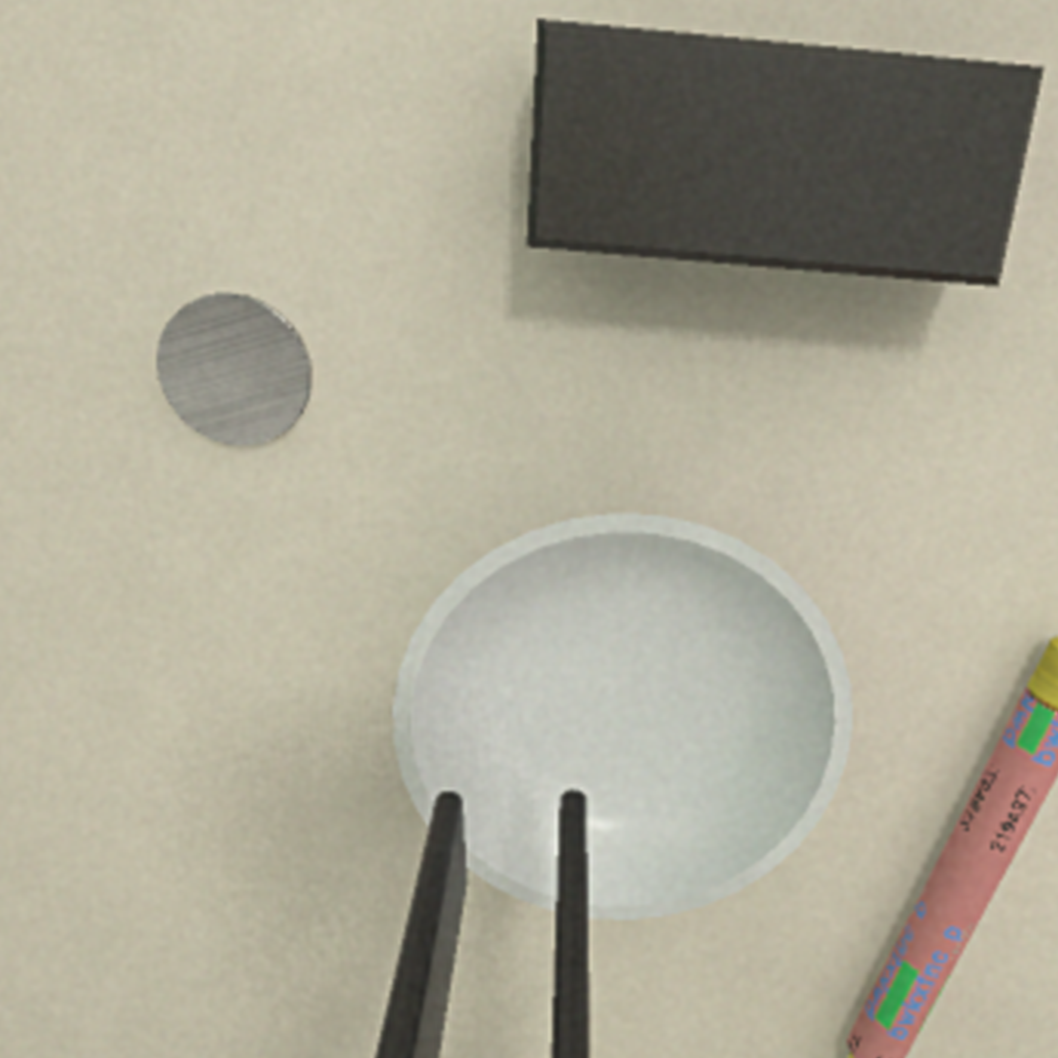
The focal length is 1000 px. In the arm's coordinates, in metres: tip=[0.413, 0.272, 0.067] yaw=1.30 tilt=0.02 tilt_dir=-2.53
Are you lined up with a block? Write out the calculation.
Block: pixel (777, 154)
Going straight down, the gripper lands at: (532, 693)
Offset right in the picture ≈ 0.036 m
Offset up in the picture ≈ 0.090 m
Picture right, in the arm's axes = (cos(yaw), sin(yaw)) = (cos(1.30), sin(1.30)) = (0.267, 0.964)
Picture up, in the arm's axes = (-sin(yaw), cos(yaw)) = (-0.964, 0.267)
Move = offset right · picture right + offset up · picture up = 0.036 · (0.267, 0.964) + 0.090 · (-0.964, 0.267) = (-0.077, 0.059) m
Goal = tip + move = (0.413, 0.272) + (-0.077, 0.059) = (0.336, 0.331) m
Length of the move = √((-0.077)² + 0.059²) = 0.097 m
Lined up (within 0.02 m)? 0.097 ≥ 0.02, so no
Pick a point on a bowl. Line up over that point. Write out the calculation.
Bowl: pixel (627, 713)
Going straight down, the gripper lands at: (532, 693)
Offset right in the picture ≈ 0.018 m
Offset up in the picture ≈ -0.004 m
Picture right, in the arm's axes = (cos(yaw), sin(yaw)) = (cos(1.30), sin(1.30)) = (0.267, 0.964)
Picture up, in the arm's axes = (-sin(yaw), cos(yaw)) = (-0.964, 0.267)
Move = offset right · picture right + offset up · picture up = 0.018 · (0.267, 0.964) + (-0.004) · (-0.964, 0.267) = (0.009, 0.016) m
Goal = tip + move = (0.413, 0.272) + (0.009, 0.016) = (0.422, 0.288) m
Length of the move = √(0.009² + 0.016²) = 0.018 m
Lined up before moving (within 0.02 m)? 0.018 < 0.02, so yes
